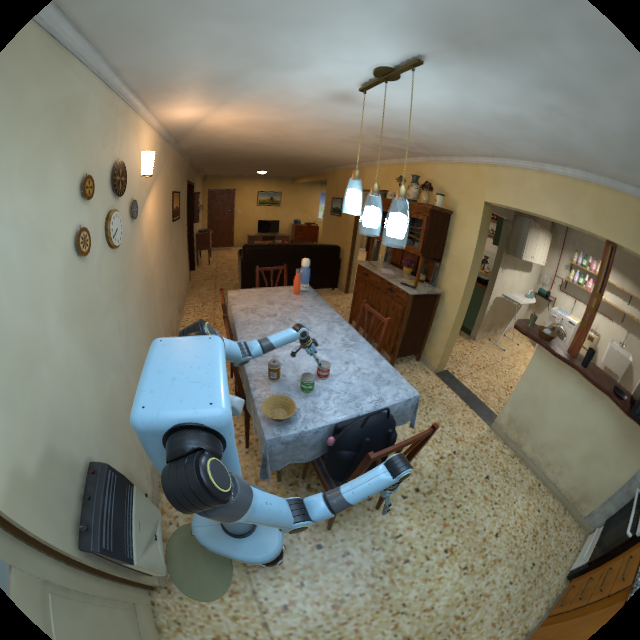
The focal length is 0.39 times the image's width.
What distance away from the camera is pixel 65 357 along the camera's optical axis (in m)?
0.61

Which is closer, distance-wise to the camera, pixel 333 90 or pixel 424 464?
pixel 333 90

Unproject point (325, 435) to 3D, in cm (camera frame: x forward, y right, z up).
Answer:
(113.9, 2.7, -56.4)

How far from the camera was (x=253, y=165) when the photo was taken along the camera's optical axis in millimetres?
4824

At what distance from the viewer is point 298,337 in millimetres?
1188

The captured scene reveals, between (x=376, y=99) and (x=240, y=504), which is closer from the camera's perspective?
(x=240, y=504)

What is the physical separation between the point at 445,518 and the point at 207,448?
178.9 cm

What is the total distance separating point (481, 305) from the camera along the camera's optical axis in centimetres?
339.9

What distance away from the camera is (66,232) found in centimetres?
59.8

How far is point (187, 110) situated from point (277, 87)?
82.0 cm

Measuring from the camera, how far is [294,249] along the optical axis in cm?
417.6

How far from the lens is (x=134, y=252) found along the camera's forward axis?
4.800 ft

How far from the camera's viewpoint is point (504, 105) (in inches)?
27.72

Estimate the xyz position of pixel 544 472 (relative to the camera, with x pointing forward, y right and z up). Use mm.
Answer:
(1294, 2002, -1360)

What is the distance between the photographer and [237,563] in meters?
0.90

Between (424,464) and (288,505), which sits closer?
(288,505)

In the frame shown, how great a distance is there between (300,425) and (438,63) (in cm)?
177.7

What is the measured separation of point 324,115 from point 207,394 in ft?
7.07

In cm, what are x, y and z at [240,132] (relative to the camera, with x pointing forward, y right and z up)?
(210.9, -86.5, 204.1)

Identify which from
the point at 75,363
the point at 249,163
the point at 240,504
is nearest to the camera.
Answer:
the point at 240,504

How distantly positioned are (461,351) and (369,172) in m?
3.12

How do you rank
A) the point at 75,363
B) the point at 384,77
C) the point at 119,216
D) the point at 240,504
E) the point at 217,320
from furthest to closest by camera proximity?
the point at 217,320 → the point at 119,216 → the point at 384,77 → the point at 75,363 → the point at 240,504

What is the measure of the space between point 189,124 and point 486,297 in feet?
14.46
